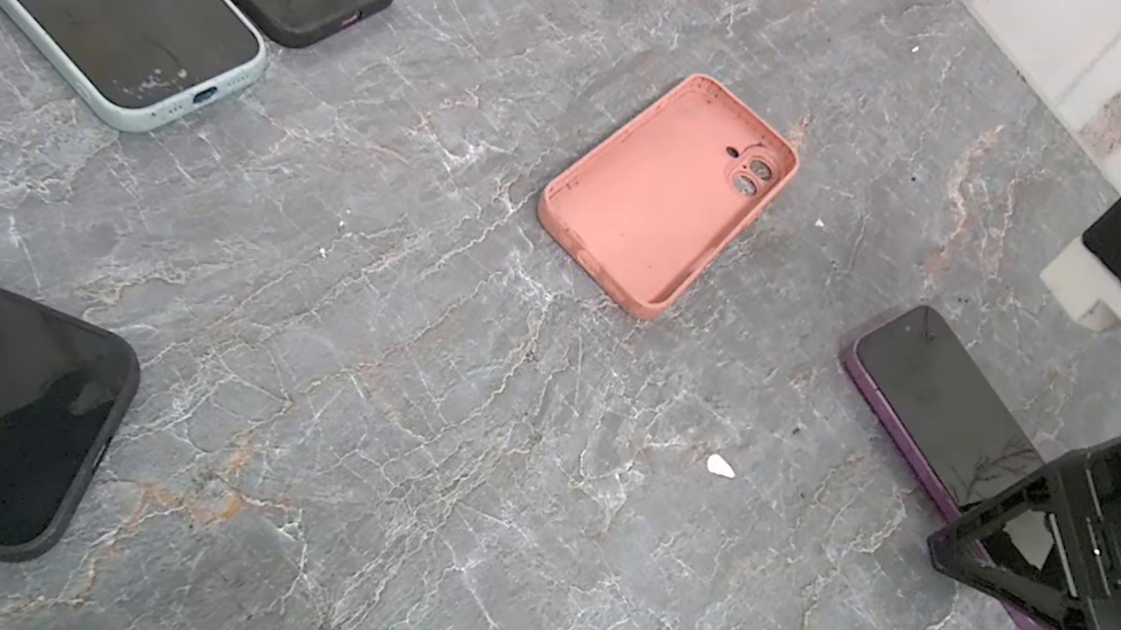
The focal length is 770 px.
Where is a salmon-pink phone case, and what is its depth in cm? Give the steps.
Position in the image: (672, 187)
Edge pixels: (613, 134), (725, 246)
Size in the image = √((725 − 613)² + (246 − 134)²) = 158 px
True size ≈ 7.5 cm
Depth = focal length × true size ÷ size in the image = 770 × 7.5 ÷ 158 = 36.6 cm
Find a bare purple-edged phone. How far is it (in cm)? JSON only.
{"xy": [925, 388], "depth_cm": 36.8}
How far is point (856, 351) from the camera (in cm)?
36.5
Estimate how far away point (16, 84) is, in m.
0.288
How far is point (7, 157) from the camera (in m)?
0.276
